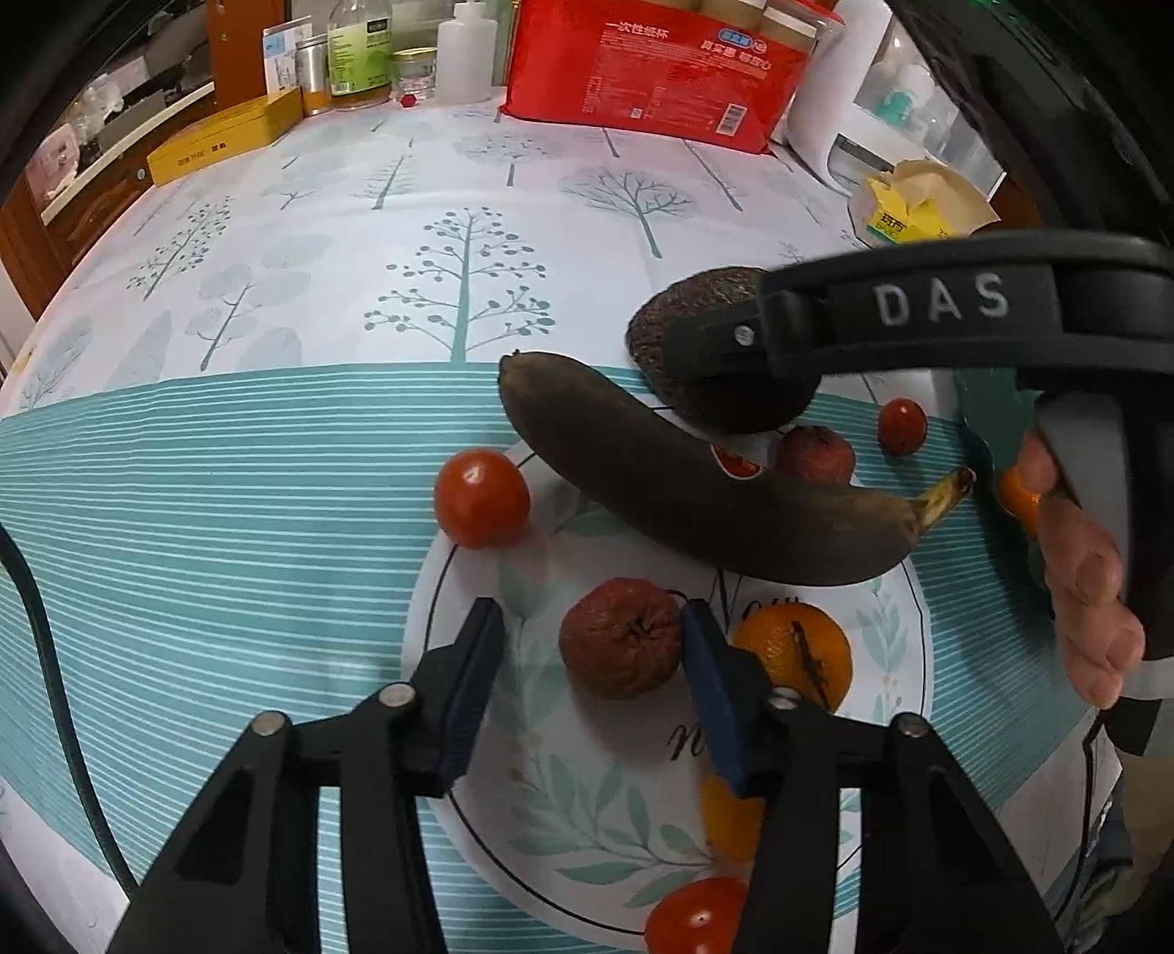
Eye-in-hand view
Q: Taking horizontal pixel position as a number rising toward the right, does the orange at column 776, row 630 score higher than the cherry tomato at column 478, row 494?
A: yes
Q: Would the orange at column 776, row 630 be cut away before the middle if you cropped the photo bit by bit from its left side?
A: no
